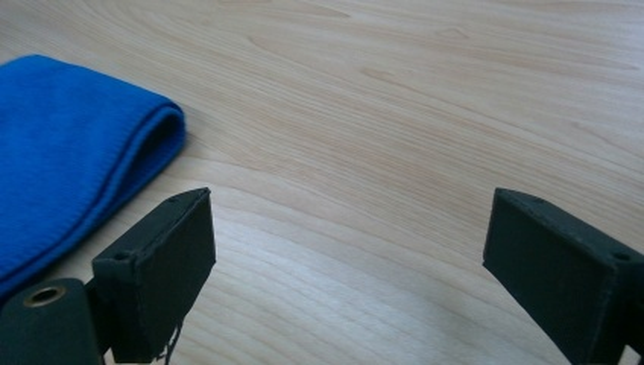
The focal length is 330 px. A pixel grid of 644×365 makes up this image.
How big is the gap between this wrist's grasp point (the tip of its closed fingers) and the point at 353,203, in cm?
4.1

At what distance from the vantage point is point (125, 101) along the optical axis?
0.17 metres

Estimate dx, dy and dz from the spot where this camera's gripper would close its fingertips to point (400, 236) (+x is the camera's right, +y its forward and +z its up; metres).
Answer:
(0.025, 0.030, -0.017)

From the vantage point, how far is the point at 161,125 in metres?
0.17

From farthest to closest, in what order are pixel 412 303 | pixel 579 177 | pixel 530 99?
pixel 530 99
pixel 579 177
pixel 412 303

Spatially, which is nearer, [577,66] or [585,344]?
[585,344]

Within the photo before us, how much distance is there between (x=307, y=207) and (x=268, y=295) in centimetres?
4.3

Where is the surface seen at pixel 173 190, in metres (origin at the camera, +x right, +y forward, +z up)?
(-0.075, 0.167, -0.004)

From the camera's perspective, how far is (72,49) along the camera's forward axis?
255 mm

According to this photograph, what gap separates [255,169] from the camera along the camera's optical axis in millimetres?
170

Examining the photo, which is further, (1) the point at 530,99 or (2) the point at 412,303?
(1) the point at 530,99

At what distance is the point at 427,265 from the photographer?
0.438 ft

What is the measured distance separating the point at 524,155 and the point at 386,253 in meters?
0.09

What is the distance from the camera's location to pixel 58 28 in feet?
0.91

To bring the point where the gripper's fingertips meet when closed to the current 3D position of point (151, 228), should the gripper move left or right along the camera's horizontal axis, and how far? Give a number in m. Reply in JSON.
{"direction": "left", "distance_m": 0.045}

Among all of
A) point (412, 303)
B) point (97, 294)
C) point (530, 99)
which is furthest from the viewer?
point (530, 99)

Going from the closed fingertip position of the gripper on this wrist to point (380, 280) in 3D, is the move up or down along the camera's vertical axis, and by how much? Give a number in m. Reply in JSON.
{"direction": "down", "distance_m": 0.033}

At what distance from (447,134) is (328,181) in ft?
0.22

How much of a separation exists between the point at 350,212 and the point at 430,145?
0.06 metres

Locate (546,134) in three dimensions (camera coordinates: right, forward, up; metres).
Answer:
(0.113, 0.165, 0.024)

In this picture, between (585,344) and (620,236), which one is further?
(620,236)

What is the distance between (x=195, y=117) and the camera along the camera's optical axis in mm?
197

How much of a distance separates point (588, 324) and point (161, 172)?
0.588 feet

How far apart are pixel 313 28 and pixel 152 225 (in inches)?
8.18

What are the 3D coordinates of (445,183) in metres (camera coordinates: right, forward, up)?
(0.058, 0.155, -0.001)

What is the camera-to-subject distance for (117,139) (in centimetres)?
15.7

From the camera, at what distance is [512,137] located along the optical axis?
165 mm
